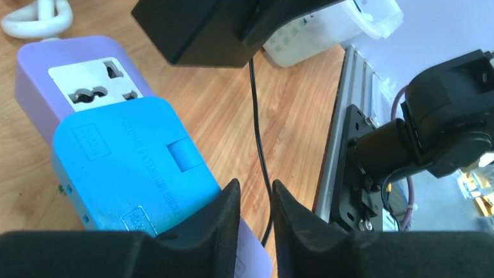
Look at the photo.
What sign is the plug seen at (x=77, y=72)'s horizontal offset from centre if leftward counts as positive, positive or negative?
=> positive
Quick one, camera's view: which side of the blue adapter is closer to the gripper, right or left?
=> right
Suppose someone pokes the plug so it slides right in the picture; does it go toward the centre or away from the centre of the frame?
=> toward the centre
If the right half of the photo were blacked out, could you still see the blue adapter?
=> yes
